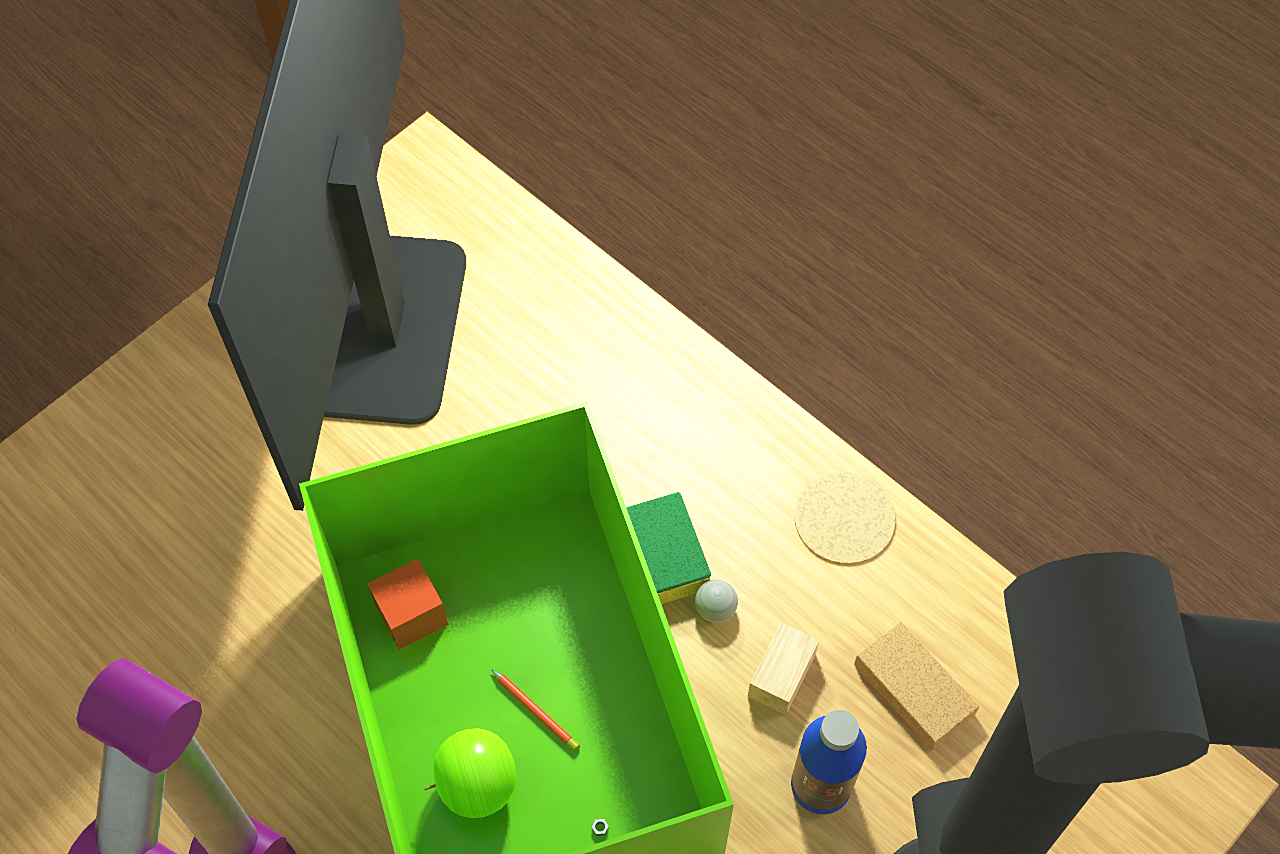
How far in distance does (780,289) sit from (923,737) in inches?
46.76

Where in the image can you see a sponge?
[670,546]

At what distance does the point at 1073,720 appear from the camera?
838mm

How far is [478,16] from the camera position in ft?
9.260

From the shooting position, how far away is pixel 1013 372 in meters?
2.482

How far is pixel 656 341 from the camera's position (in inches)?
66.26

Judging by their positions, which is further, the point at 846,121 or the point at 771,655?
the point at 846,121

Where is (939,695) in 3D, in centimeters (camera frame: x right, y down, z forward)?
(26.9, 24.1, 147.6)

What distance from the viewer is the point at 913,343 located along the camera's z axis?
2.507 m

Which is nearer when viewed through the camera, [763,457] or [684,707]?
[684,707]

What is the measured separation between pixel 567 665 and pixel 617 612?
0.228 feet

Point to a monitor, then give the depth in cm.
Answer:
(329, 244), 146.4 cm

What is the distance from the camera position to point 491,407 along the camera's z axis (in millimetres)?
1646

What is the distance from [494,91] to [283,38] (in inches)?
58.55

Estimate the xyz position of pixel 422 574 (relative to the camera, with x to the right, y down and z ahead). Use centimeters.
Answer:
(-19.8, 13.4, 150.0)

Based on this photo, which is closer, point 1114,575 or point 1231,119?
point 1114,575

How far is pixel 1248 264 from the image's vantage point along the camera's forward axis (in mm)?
2577

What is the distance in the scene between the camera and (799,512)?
62.42 inches

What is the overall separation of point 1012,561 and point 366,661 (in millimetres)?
1131
